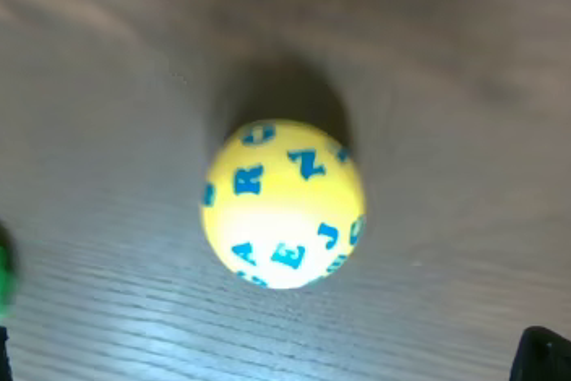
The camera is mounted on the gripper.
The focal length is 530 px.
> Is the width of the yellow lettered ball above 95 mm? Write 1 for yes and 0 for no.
0
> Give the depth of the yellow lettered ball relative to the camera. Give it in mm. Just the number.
186
